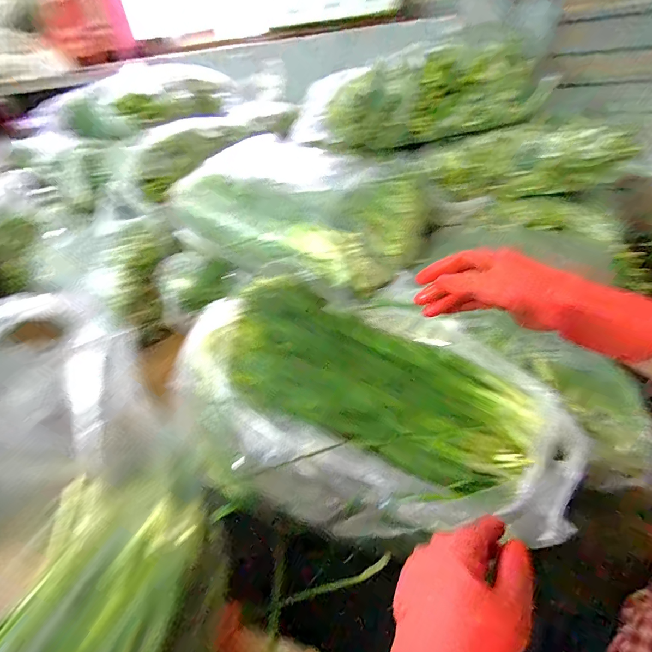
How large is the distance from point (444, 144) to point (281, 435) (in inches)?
34.73

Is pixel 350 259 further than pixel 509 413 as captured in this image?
Yes

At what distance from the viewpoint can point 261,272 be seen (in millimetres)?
764

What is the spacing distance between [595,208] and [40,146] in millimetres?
1935

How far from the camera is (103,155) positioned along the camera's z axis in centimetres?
122.8

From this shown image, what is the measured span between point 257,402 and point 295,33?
1524mm

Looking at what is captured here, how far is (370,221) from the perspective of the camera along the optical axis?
2.549 ft

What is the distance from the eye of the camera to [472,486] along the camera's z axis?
0.47 m

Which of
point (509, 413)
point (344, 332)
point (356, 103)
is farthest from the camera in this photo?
point (356, 103)

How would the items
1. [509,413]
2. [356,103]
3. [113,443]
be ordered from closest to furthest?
[113,443], [509,413], [356,103]

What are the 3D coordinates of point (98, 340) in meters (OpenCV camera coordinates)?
(-0.162, 0.010, 0.257)

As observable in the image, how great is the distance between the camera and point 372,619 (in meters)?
0.50

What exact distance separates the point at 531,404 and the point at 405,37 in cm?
133.9

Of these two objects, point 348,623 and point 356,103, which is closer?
point 348,623

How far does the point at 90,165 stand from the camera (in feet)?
4.12

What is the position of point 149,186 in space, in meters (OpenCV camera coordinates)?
(-0.531, -0.418, 1.078)

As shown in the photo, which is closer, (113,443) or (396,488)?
(113,443)

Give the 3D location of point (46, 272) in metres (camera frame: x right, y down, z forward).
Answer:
(-0.960, -0.185, 1.235)

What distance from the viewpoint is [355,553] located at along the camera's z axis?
537 millimetres

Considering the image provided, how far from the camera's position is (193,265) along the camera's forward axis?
981 millimetres

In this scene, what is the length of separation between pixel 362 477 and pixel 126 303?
0.94 metres

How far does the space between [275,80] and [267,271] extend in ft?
4.32

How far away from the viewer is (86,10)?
6.246 ft
